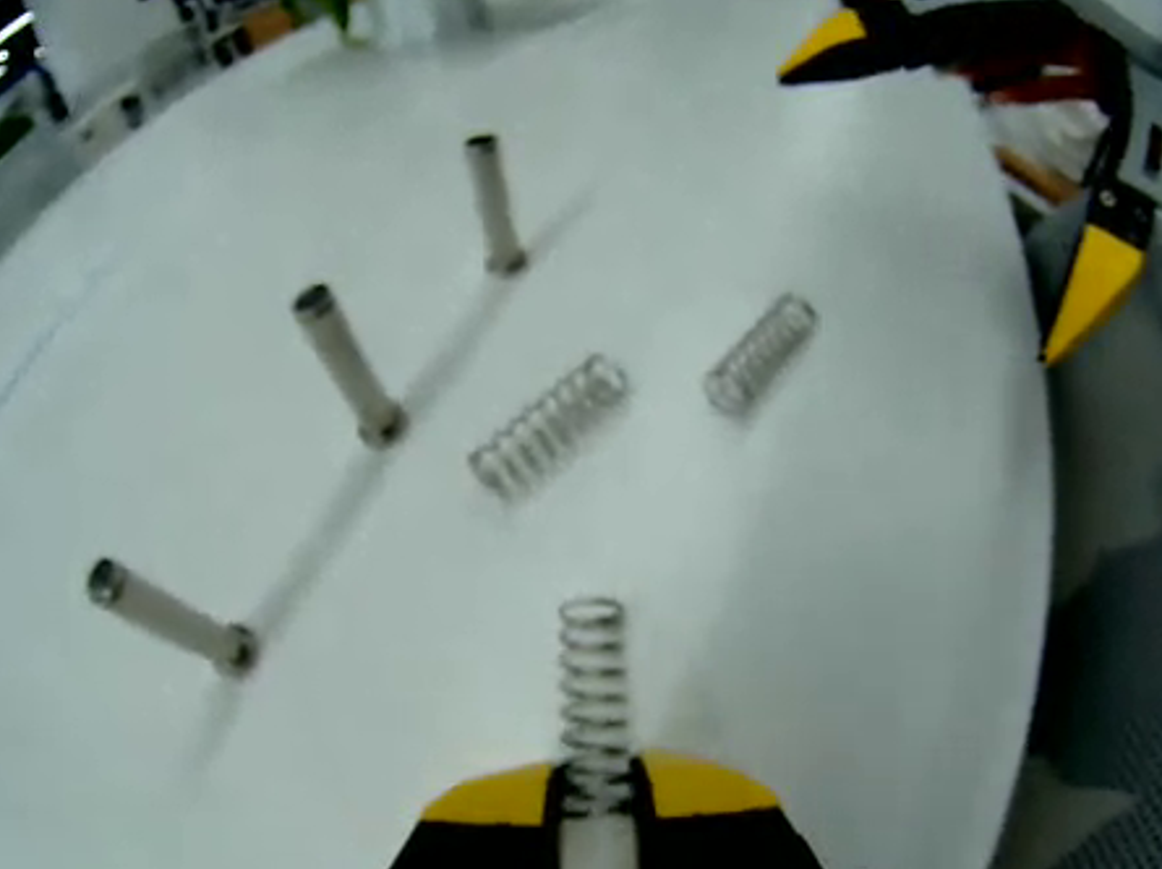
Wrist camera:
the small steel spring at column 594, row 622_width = 0.016 metres
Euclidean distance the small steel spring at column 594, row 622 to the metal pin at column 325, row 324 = 0.102 metres
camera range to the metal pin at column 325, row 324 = 0.124 metres
